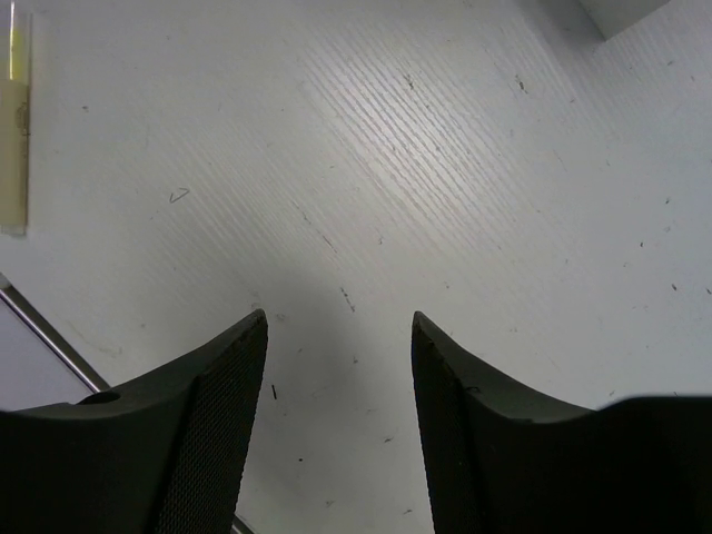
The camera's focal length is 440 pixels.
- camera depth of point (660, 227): 25.3 cm
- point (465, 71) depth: 23.7 cm
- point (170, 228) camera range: 24.5 cm
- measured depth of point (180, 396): 7.8 cm
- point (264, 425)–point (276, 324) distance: 6.4 cm
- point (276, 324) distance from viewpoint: 25.5 cm
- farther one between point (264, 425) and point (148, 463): point (264, 425)
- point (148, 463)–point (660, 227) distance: 28.7 cm
